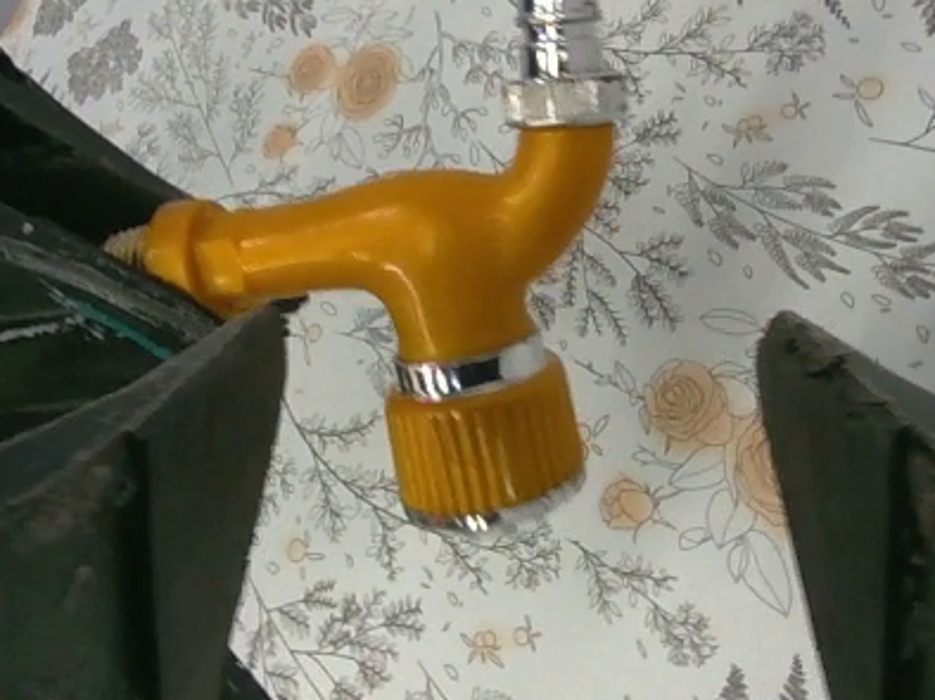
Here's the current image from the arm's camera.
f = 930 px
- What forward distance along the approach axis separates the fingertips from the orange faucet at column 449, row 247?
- Around 2.5 cm to go.
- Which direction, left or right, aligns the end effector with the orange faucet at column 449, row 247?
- From what I can see, left.
